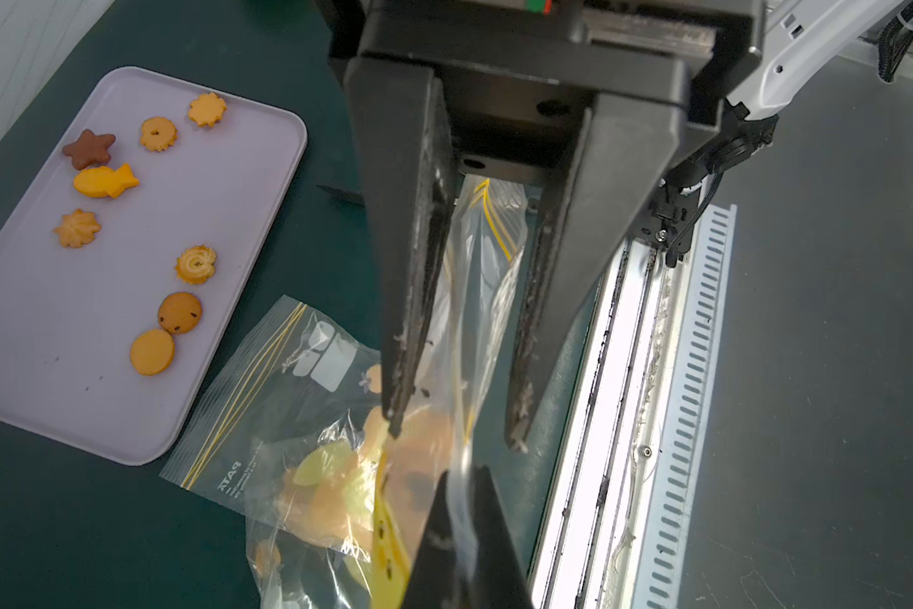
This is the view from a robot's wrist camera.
**Question:** the lilac tray how wide
1: 481 millimeters 2: 851 millimeters 3: 272 millimeters 4: 1505 millimeters
**Answer:** 3

**Question:** Depth reading at the lilac tray?
1: 440 millimeters 2: 800 millimeters
**Answer:** 1

**Question:** What distance separates the dark brown star from the camera?
1: 495 millimeters 2: 1048 millimeters
**Answer:** 1

